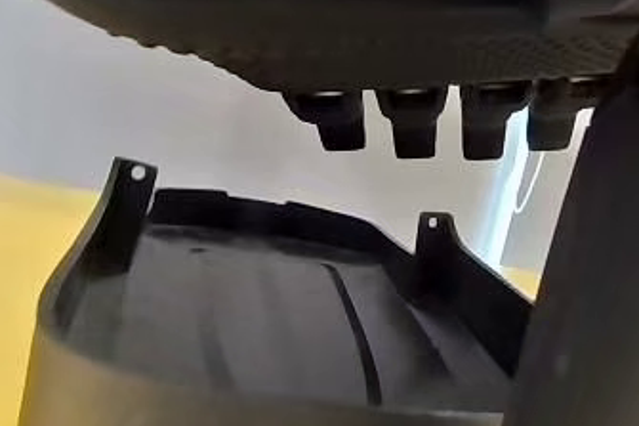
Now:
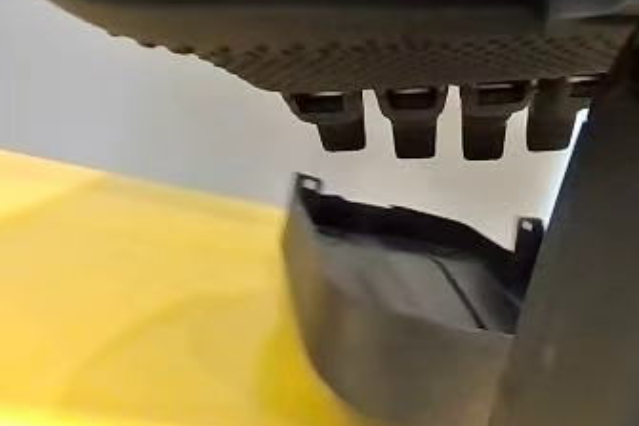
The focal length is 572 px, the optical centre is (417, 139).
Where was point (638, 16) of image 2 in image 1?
on the gripper
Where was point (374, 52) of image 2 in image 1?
on the gripper
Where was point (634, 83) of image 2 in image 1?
on the gripper
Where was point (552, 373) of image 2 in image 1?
on the gripper
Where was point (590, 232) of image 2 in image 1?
on the gripper
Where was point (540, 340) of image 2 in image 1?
on the gripper
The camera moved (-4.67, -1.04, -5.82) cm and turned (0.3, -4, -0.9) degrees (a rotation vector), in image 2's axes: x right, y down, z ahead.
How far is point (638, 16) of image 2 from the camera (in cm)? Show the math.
Match in image 1: it moves with the camera, so can't triangulate
Depth by eye ~ 6.5 cm
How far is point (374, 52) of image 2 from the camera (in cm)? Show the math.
Match in image 1: it moves with the camera, so can't triangulate
Depth by eye ~ 8.3 cm
